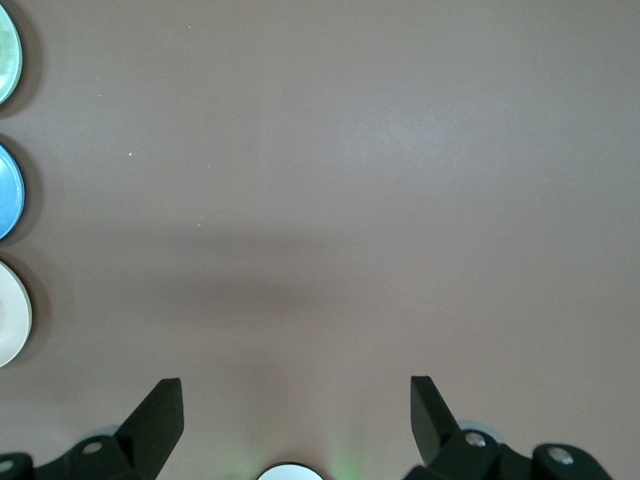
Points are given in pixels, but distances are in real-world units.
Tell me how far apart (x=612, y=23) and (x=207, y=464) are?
99.2 cm

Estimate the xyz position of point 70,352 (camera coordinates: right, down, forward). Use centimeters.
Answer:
(-45.8, 20.2, 69.7)

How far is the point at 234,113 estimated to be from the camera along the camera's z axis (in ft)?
2.008

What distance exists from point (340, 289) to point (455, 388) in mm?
268

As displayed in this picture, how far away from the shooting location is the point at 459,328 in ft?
2.142

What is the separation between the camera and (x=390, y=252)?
637 mm

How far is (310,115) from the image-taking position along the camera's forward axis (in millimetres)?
607

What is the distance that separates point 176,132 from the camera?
62.2 cm

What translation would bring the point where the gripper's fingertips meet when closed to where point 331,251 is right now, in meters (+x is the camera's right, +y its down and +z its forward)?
(0.026, -0.043, 0.478)

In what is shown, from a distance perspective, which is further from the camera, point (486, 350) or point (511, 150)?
point (486, 350)

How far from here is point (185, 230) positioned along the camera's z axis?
0.648 m

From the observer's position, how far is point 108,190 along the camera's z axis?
25.30 inches

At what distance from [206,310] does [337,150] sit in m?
0.351

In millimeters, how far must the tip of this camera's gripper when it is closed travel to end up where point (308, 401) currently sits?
573

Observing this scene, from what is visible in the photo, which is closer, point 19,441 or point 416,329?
point 416,329

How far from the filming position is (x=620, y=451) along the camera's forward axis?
675mm

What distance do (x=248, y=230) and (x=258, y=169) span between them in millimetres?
101

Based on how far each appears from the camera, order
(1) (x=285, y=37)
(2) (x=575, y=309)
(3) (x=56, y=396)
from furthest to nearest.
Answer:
(3) (x=56, y=396), (2) (x=575, y=309), (1) (x=285, y=37)

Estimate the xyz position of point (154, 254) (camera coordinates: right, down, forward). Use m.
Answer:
(-0.286, 0.022, 0.657)

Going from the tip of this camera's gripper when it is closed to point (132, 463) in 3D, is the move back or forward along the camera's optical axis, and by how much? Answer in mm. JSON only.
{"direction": "back", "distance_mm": 52}

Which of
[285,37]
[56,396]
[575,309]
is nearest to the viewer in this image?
[285,37]

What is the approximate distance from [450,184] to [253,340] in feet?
1.384

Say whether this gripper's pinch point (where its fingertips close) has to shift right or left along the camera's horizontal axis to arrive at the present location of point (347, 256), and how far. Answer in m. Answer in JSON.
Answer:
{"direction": "right", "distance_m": 0.052}

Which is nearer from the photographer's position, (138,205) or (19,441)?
(138,205)

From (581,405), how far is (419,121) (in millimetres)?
562

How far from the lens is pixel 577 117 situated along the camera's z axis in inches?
23.16

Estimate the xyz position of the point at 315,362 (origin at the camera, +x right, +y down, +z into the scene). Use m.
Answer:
(-0.012, 0.211, 0.676)
